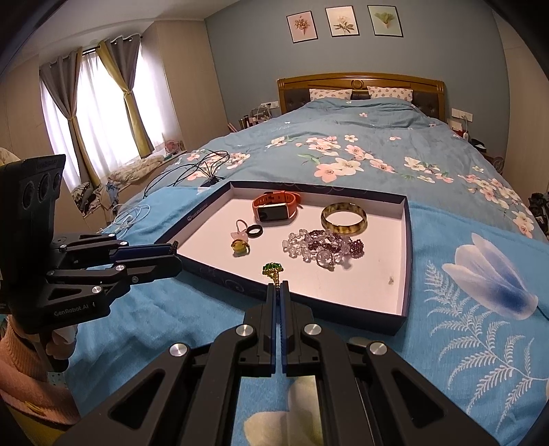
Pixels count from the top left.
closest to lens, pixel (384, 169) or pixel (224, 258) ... pixel (224, 258)
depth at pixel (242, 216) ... 325 mm
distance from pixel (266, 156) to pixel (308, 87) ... 1771 mm
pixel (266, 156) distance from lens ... 674 mm
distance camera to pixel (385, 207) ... 262 mm
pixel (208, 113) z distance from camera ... 2336 mm
